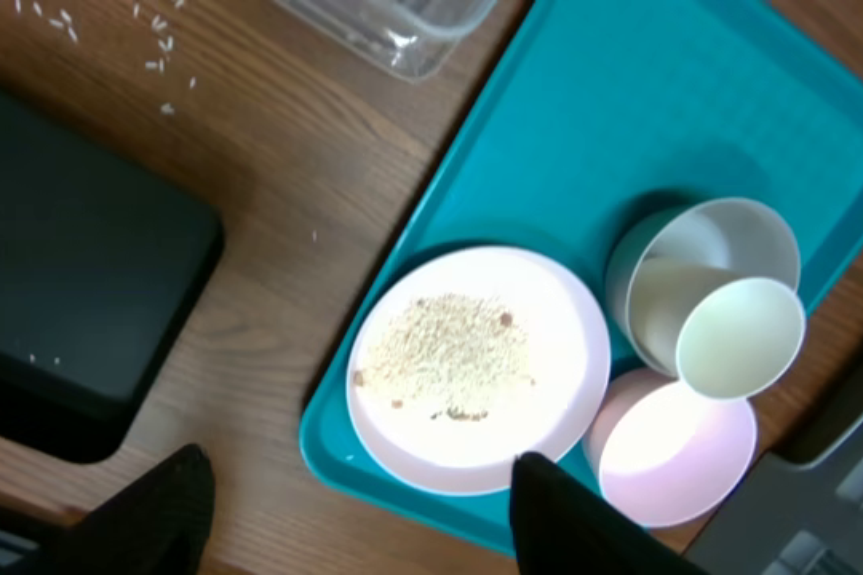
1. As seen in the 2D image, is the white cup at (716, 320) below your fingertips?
no
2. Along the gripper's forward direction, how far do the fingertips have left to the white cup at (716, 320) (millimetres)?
approximately 202 millimetres
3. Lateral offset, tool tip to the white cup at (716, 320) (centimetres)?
21.3 centimetres to the right
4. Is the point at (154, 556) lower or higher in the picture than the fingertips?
lower
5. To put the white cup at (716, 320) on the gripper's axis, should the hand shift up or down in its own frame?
down
